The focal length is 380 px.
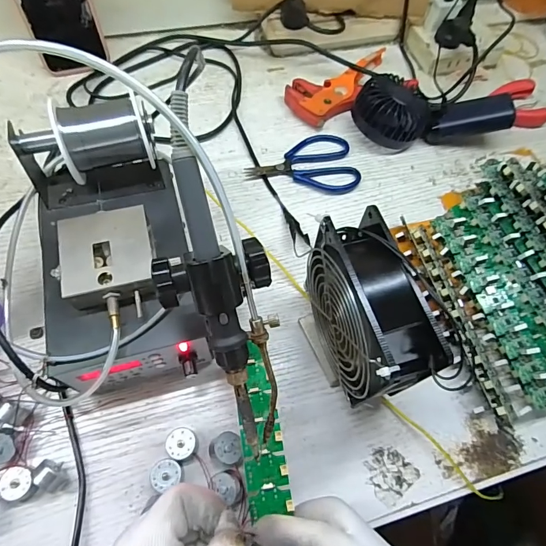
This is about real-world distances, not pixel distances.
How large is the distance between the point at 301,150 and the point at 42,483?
1.309ft

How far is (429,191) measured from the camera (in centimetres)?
44.1

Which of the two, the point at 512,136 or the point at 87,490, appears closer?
the point at 87,490

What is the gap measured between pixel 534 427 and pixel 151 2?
0.641 meters

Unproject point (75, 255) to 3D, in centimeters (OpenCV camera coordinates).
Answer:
(-14.1, -1.2, 27.5)

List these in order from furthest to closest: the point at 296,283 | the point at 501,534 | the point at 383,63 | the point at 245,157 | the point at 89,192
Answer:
the point at 501,534 > the point at 383,63 > the point at 245,157 > the point at 296,283 > the point at 89,192

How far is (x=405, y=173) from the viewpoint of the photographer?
45.2 centimetres

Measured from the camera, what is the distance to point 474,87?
522 millimetres

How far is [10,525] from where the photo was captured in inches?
10.82

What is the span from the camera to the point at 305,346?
0.351 m

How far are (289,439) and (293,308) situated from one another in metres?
0.117

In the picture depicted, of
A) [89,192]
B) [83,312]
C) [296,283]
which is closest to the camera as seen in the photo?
[83,312]

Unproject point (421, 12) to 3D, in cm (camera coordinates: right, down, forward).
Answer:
(19.6, -34.2, 51.9)

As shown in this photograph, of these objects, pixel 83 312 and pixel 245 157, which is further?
pixel 245 157

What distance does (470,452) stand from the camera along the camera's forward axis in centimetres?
31.5

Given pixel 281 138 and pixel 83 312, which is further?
pixel 281 138

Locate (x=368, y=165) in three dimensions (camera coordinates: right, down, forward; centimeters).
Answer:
(11.2, -12.5, 45.6)

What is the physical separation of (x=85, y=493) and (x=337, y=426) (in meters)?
0.203

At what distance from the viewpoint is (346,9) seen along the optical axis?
0.523 metres

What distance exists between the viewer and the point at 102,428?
0.311m

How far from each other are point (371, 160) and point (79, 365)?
0.374 meters

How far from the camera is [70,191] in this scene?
0.331 m

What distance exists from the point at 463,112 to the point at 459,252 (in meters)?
0.178
